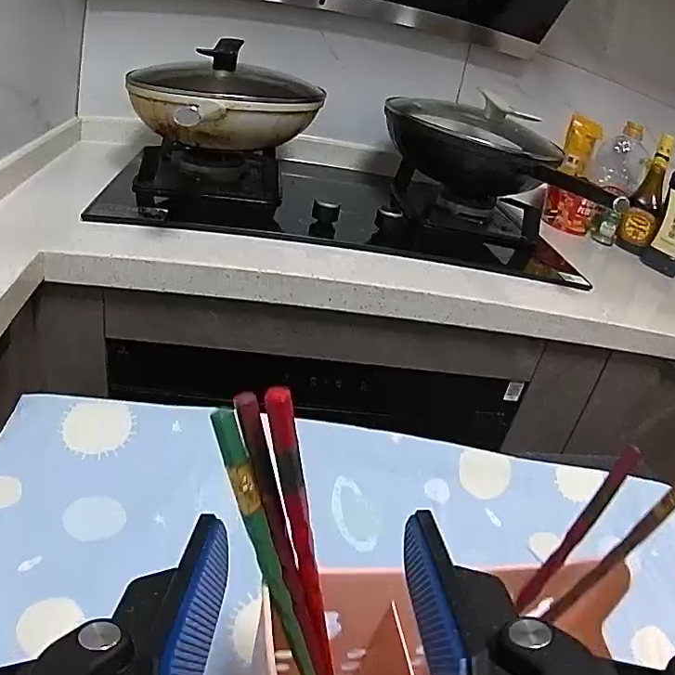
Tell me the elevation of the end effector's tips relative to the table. 0.230 m.
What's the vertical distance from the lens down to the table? 0.332 m.
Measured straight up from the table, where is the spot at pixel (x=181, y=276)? 0.033 m.
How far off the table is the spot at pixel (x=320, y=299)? 0.026 m.
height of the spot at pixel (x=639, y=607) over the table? 0.000 m.
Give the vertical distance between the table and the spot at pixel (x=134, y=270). 0.034 m.
